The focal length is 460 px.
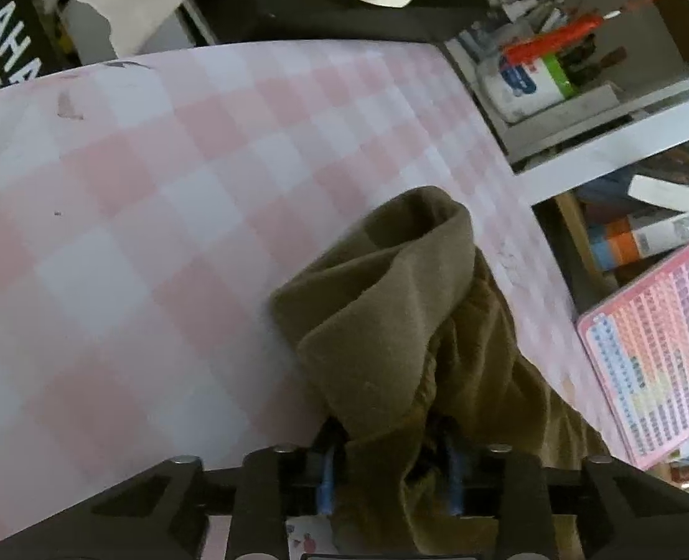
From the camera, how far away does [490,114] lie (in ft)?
1.713

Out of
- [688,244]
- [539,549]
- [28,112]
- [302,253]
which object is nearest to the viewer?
[539,549]

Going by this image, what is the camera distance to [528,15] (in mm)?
519

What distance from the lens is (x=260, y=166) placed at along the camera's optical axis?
18.4 centimetres

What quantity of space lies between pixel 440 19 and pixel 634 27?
0.425 m

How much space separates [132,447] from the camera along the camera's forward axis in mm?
109

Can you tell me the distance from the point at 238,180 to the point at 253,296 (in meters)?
0.046

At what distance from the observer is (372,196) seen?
0.789ft

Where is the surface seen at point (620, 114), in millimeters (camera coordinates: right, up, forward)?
(310, 199, 443)

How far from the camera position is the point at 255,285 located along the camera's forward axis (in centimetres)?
16.2

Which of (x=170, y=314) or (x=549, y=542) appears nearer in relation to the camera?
(x=549, y=542)

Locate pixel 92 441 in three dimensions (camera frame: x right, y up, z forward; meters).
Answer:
(-0.066, -0.039, 0.101)

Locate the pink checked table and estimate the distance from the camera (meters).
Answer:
[113, 211], 0.128 meters

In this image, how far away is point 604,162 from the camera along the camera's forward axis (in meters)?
0.429

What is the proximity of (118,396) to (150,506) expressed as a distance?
4.3cm

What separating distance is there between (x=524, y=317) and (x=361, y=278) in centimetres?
25.0

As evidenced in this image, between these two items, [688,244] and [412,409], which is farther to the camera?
[688,244]

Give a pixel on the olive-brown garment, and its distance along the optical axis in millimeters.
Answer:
(393, 309), 136 millimeters

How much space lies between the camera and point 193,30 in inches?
8.94
